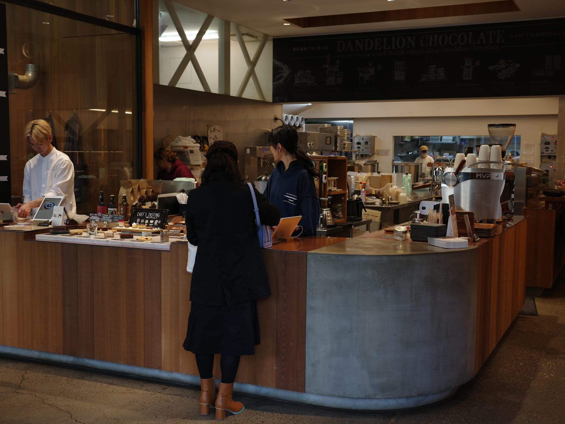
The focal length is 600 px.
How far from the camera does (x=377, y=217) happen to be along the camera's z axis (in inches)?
294

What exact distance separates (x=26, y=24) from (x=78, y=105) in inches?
38.8

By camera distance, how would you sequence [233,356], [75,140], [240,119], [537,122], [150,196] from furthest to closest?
[537,122] → [240,119] → [75,140] → [150,196] → [233,356]

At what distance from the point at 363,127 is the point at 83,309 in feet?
37.2

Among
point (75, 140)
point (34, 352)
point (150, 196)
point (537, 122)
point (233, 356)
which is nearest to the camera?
point (233, 356)

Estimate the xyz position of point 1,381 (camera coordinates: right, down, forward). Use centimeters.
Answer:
(-178, 107, 379)

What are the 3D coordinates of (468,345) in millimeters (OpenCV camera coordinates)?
(1100, 790, 3531)

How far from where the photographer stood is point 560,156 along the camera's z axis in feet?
27.7

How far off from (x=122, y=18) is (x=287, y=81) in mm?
3458

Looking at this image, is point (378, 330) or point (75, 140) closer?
point (378, 330)

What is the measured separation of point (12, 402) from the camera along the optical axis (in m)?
3.46

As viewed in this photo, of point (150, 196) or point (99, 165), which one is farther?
point (99, 165)

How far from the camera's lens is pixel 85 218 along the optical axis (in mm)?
4590

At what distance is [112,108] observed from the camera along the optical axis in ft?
21.8

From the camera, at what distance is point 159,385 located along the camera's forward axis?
12.4 ft

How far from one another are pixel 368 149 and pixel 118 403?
36.5ft

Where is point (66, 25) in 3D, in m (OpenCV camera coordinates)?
(-2.11, -1.83, 5.87)

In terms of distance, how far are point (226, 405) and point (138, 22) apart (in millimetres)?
4981

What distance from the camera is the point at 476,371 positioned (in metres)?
3.73

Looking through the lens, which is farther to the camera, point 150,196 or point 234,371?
point 150,196

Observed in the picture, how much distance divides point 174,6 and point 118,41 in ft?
4.06

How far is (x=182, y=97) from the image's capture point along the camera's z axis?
7996 mm

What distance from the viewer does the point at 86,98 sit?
6.25m
